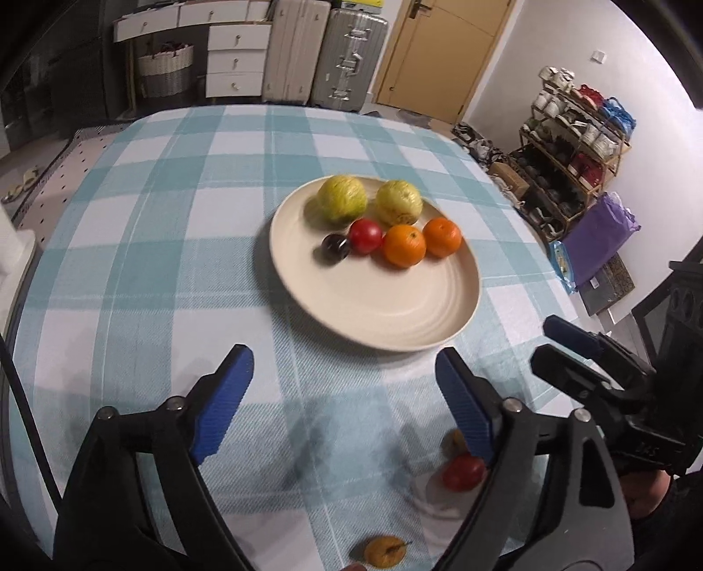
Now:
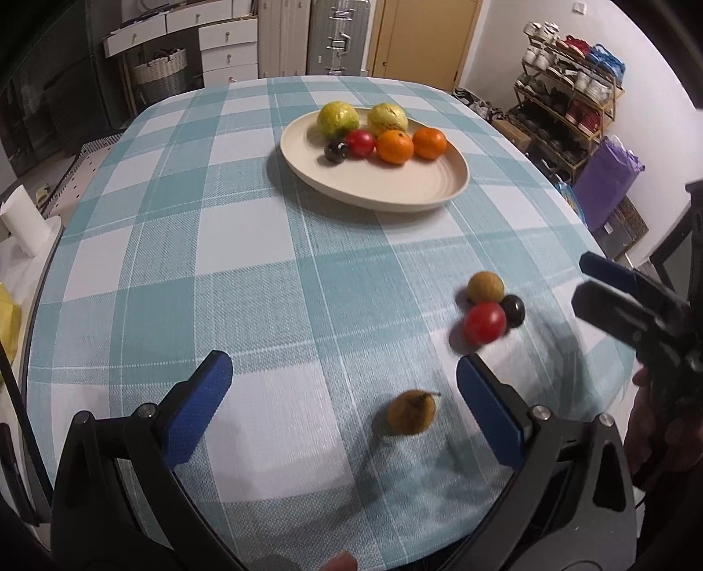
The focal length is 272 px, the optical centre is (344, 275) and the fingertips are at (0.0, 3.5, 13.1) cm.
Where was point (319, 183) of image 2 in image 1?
[311, 309]
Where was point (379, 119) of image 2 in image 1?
[391, 204]
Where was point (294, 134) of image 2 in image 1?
[289, 212]
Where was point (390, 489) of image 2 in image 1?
out of view
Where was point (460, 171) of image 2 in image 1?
[470, 276]
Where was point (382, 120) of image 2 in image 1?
[394, 206]
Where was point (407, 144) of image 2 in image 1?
[419, 246]
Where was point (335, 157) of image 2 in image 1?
[334, 257]
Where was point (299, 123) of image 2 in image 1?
[297, 195]
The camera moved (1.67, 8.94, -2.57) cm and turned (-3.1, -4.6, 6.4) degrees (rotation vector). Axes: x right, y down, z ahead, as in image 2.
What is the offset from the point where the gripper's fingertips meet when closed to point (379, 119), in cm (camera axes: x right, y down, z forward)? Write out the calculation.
In image 1: (391, 204)
Lens distortion: too large to triangulate
Depth ≈ 27.0 cm
Right of the camera ≈ 4.0 cm
Down from the camera ≈ -17.7 cm
Offset = (right, down, depth) − fingertips = (4.0, -17.7, 27.0) − (0.0, 3.5, 13.1) = (4.0, -21.2, 13.9) cm
If I closed now, would that point be between the fingertips? no
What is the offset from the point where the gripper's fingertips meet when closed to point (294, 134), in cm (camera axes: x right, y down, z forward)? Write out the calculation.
In image 1: (289, 212)
Lens distortion: too large to triangulate
Depth ≈ 26.2 cm
Right of the camera ≈ -5.5 cm
Down from the camera ≈ -15.2 cm
Offset = (right, down, depth) − fingertips = (-5.5, -15.2, 26.2) − (0.0, 3.5, 13.1) = (-5.5, -18.7, 13.1) cm
If I closed now, would that point be between the fingertips? no
